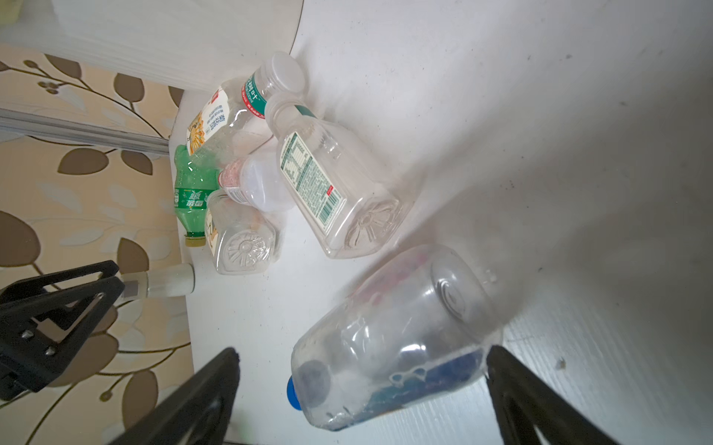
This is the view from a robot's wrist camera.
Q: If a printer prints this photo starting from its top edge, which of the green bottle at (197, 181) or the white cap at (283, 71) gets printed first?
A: the white cap
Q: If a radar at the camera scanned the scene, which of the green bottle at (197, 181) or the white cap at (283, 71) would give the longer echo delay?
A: the green bottle
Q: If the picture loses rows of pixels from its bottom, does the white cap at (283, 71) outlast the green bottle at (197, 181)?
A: yes
